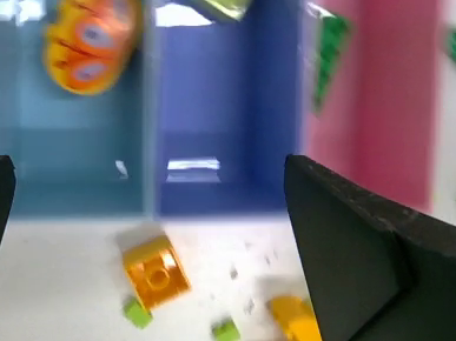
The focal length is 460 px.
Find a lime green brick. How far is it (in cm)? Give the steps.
Location: (134, 313)
Endpoints: (126, 303), (148, 325)
Apparent span = sqrt((148 - 126)^2 + (325 - 303)^2) = 31 px
Real span ≈ 2.0 cm
Depth = focal length * real span / apparent span = 460 * 2.0 / 31 = 29.7 cm
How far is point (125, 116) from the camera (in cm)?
28.0
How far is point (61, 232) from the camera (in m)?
0.28
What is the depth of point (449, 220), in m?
0.33
